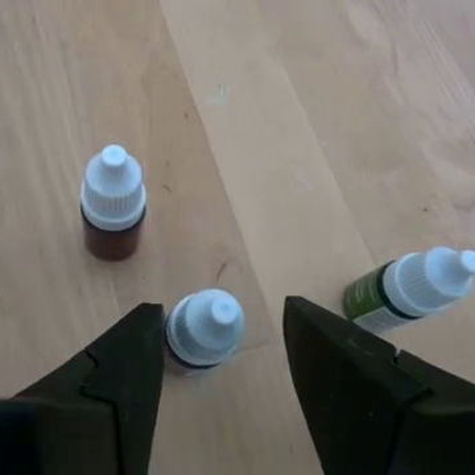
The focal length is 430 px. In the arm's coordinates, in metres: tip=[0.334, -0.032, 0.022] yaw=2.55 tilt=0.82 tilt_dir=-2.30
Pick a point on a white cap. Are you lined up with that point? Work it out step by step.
White cap: at (112, 195)
Going straight down, the gripper lands at: (225, 314)
Offset right in the image ≈ -0.030 m
Offset up in the image ≈ 0.025 m
Image right, in the arm's axes = (cos(yaw), sin(yaw)) = (cos(2.55), sin(2.55)) = (-0.830, 0.558)
Image up, in the arm's axes = (-sin(yaw), cos(yaw)) = (-0.558, -0.830)
Move = offset right · image right + offset up · image up = -0.030 · (-0.830, 0.558) + 0.025 · (-0.558, -0.830) = (0.011, -0.037) m
Target = tip + move = (0.334, -0.032) + (0.011, -0.037) = (0.345, -0.069) m
Length of the move = √(0.011² + (-0.037)²) = 0.039 m
Lined up (within 0.02 m)? 0.039 ≥ 0.02, so no
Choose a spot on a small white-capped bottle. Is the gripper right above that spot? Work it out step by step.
Small white-capped bottle: at (421, 283)
Going straight down, the gripper lands at: (225, 314)
Offset right in the image ≈ 0.052 m
Offset up in the image ≈ 0.009 m
Image right, in the arm's axes = (cos(yaw), sin(yaw)) = (cos(2.55), sin(2.55)) = (-0.830, 0.558)
Image up, in the arm's axes = (-sin(yaw), cos(yaw)) = (-0.558, -0.830)
Move = offset right · image right + offset up · image up = 0.052 · (-0.830, 0.558) + 0.009 · (-0.558, -0.830) = (-0.048, 0.022) m
Target = tip + move = (0.334, -0.032) + (-0.048, 0.022) = (0.286, -0.010) m
Length of the move = √((-0.048)² + 0.022²) = 0.053 m
Lined up (within 0.02 m)? 0.053 ≥ 0.02, so no
